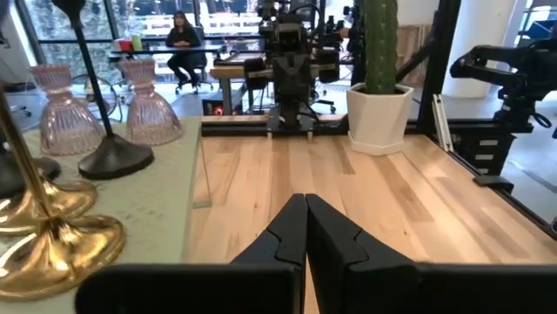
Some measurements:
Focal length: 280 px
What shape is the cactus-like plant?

a tall, ribbed column

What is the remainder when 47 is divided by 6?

The remainder is 5.

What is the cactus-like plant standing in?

a white pot

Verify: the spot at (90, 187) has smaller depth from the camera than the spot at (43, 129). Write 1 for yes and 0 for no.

1

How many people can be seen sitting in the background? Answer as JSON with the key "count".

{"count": 1}

